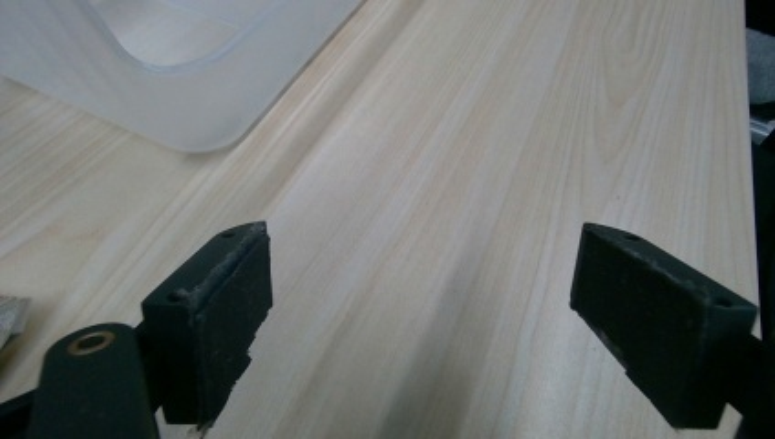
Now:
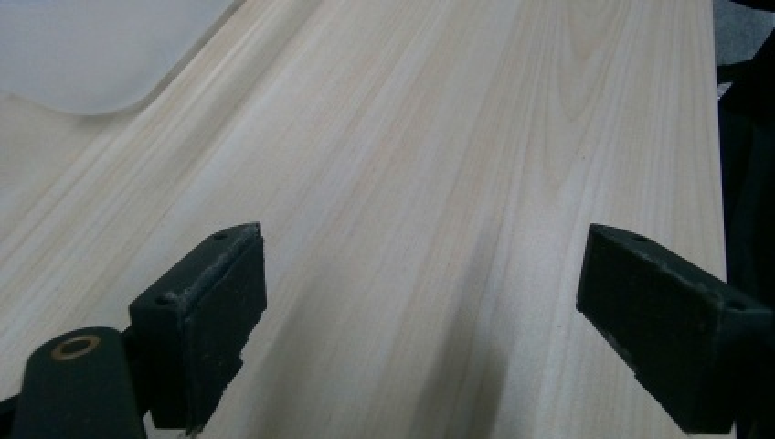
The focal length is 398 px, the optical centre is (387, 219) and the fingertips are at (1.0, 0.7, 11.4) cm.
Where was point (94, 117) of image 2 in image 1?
[196, 154]
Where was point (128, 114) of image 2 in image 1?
[224, 152]
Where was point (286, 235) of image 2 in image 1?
[352, 257]
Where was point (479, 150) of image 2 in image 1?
[520, 188]
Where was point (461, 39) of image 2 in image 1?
[505, 88]
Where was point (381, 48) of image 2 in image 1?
[433, 97]
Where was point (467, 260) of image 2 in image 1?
[508, 285]
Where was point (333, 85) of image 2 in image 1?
[392, 128]
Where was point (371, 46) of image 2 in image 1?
[425, 95]
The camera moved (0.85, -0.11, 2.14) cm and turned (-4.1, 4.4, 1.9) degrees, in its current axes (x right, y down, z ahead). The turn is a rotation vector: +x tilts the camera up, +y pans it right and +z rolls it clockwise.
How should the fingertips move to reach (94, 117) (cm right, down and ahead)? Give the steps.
In image 1: (196, 154)
Lens distortion: small
With the camera's turn undone = (196, 154) rotated by (4.1, -4.4, -1.9) degrees = (151, 128)
Parallax in x = 151 − 94 = 57 px
Pixels from centre = 151 − 387 = -236 px
Depth = (focal length × move right − pixels from centre × move ahead) / parallax = (398 × 0.85 − (-236) × 2.14) / 57 = (338.3 − (-505.04)) / 57 = 843.34 / 57 = 14.8 cm
Right of the camera = (x − centre x) × depth / focal length = (94 − 387) × 14.8 / 398 = -10.9 cm
Down from the camera = (y − centre y) × depth / focal length = (117 − 219) × 14.8 / 398 = -3.8 cm
From the fingertips = (right, down, depth) − fingertips = (-10.9, -3.8, 14.8) − (1.0, 0.7, 11.4) = (-11.9, -4.5, 3.4) cm
Between the fingers? no
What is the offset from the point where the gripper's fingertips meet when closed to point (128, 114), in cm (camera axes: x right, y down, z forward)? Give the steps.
In image 1: (224, 152)
Lens distortion: small
With the camera's turn undone = (224, 152) rotated by (4.1, -4.4, -1.9) degrees = (182, 126)
Parallax in x = 182 − 128 = 54 px
Pixels from centre = 182 − 387 = -205 px
Depth = (focal length × move right − pixels from centre × move ahead) / parallax = (398 × 0.85 − (-205) × 2.14) / 54 = (338.3 − (-438.7)) / 54 = 777 / 54 = 14.4 cm
Right of the camera ≈ -9.5 cm
Down from the camera ≈ -3.9 cm
From the fingertips = (right, down, depth) − fingertips = (-9.5, -3.9, 14.4) − (1.0, 0.7, 11.4) = (-10.5, -4.6, 3.0) cm
Between the fingers? no
